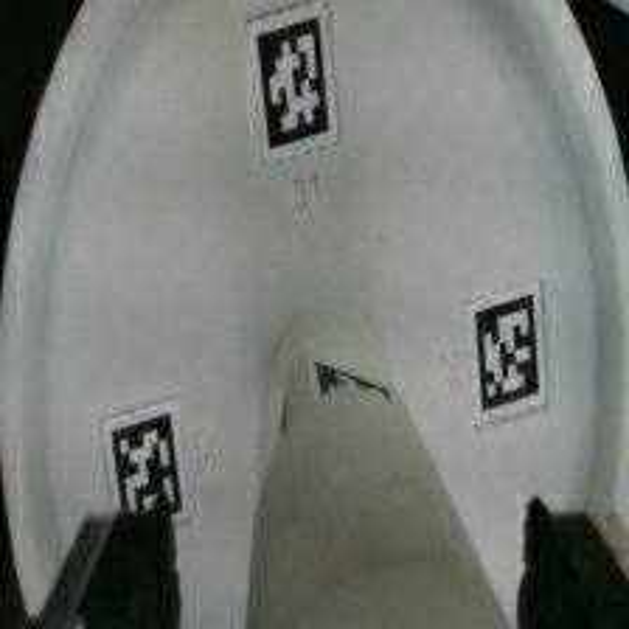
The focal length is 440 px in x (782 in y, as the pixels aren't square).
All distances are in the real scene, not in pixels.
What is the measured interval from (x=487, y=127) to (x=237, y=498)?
0.343ft

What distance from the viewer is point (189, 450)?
0.475ft

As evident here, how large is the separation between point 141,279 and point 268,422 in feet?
0.154

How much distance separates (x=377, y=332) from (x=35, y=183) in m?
0.103

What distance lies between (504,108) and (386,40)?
0.039 m

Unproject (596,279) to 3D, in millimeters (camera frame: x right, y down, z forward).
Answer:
(90, -6, 145)

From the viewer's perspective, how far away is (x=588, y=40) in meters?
0.139

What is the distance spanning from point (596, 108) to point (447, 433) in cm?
7.1

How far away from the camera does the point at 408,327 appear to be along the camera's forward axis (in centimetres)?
14.4

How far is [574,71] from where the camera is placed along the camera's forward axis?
131 millimetres

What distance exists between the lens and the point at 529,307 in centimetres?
14.6

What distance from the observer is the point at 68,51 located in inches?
4.74

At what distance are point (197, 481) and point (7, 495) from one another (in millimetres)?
55

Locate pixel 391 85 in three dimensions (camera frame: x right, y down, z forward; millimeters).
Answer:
(22, -39, 137)

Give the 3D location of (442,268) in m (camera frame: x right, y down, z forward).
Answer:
(0.040, -0.008, 0.143)

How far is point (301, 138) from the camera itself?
5.39 inches

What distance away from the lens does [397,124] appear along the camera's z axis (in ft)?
0.453

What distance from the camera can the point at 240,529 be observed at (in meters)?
0.148
